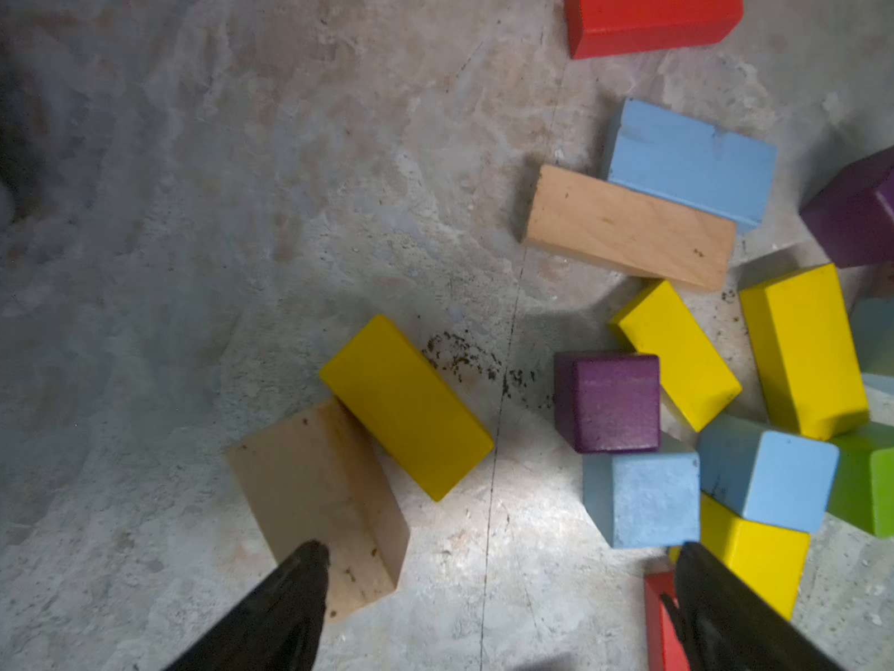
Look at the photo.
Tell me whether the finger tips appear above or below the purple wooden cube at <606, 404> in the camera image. Below.
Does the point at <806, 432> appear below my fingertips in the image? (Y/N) N.
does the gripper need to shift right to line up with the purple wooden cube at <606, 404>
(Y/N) Y.
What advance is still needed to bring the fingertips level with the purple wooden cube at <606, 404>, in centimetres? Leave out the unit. 3.7
